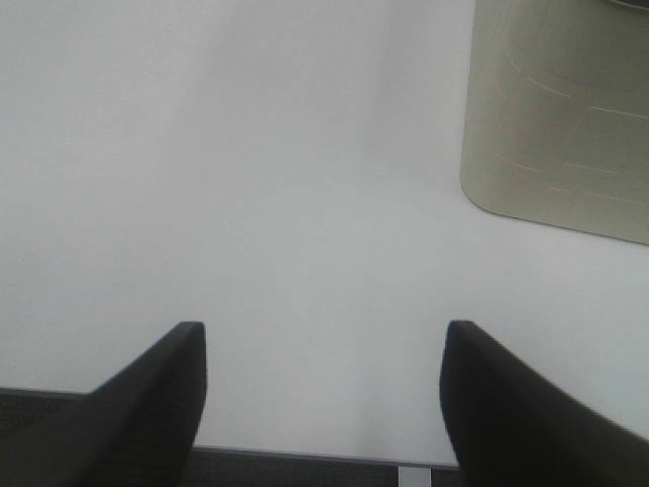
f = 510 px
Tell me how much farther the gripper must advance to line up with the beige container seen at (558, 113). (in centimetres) Approximately 18.6 cm
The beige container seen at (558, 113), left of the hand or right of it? Right
